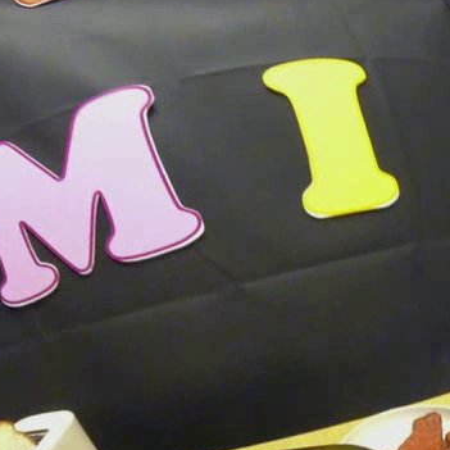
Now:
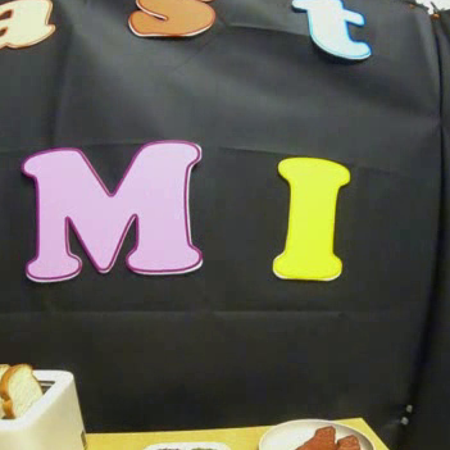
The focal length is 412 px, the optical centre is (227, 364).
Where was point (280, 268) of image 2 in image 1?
[313, 206]
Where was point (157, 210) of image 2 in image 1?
[122, 179]
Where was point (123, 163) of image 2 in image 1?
[61, 137]
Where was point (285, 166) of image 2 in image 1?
[272, 76]
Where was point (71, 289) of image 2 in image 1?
[58, 303]
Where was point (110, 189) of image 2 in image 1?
[57, 172]
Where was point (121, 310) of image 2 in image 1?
[125, 313]
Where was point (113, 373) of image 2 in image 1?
[138, 392]
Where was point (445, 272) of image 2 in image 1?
out of view
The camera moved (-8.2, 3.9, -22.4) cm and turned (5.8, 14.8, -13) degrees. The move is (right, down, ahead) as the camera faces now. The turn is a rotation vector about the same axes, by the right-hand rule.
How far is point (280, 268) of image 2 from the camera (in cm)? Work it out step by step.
Same point in image 1: (313, 206)
Lens distortion: too large to triangulate
Depth by eye ≈ 82.3 cm
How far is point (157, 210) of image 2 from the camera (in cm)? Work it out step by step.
Same point in image 1: (122, 179)
Lens distortion: too large to triangulate
Depth by eye ≈ 73.6 cm
